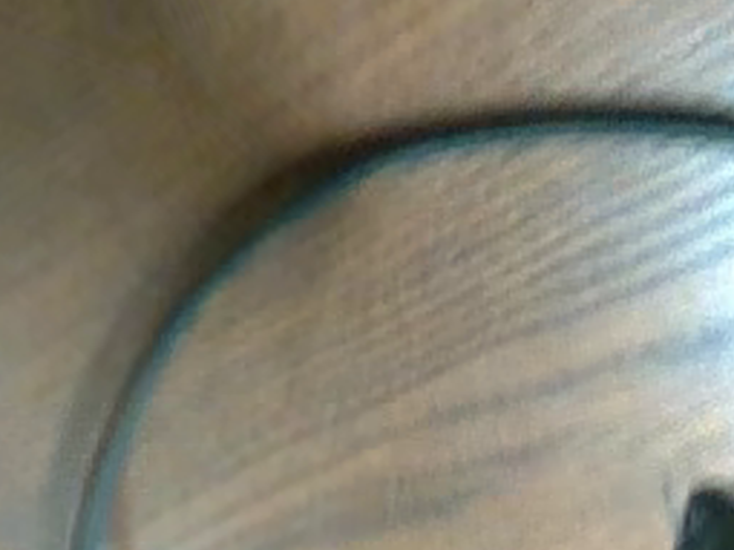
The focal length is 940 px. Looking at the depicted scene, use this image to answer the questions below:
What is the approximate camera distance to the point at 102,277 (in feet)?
0.437

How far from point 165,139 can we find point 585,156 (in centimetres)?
5.7

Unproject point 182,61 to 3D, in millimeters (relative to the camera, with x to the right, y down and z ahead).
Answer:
(-25, -29, 122)

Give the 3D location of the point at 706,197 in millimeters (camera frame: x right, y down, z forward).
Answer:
(47, -11, 130)

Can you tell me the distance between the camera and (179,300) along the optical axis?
135 mm

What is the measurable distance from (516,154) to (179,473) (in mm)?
70

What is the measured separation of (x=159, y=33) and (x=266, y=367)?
0.051 meters

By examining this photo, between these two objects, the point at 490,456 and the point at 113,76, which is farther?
the point at 490,456

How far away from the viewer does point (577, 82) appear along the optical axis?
124 millimetres

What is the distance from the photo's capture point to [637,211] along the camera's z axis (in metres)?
0.131

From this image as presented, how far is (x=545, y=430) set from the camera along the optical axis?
14.4 cm

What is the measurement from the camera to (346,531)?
15.0 centimetres

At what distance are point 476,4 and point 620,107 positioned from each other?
0.024 metres

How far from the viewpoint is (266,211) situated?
0.426ft

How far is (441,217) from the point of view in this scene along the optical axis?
0.131 m

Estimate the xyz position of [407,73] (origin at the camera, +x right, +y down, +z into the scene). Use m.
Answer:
(0.005, -0.027, 0.123)

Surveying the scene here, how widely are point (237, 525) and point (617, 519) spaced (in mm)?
59

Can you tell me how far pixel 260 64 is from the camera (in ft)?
0.401

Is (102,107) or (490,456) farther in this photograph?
(490,456)

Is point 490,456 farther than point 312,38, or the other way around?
point 490,456
